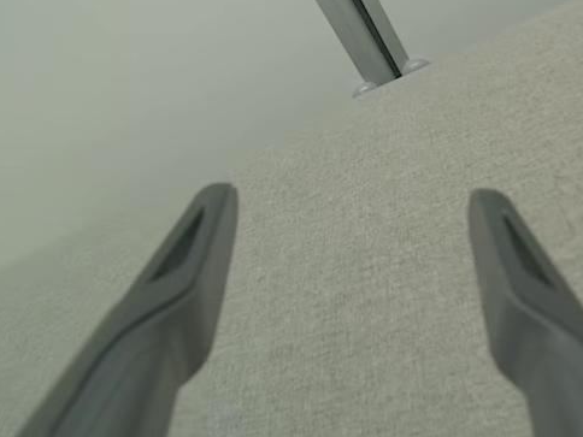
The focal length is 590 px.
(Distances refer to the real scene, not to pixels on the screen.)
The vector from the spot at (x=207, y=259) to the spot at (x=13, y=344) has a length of 381 mm.
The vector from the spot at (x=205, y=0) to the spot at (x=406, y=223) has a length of 508 mm.
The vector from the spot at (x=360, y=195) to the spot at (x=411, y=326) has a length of 101 mm.
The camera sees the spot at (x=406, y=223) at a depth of 274 mm.
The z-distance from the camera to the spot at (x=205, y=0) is 684 mm.
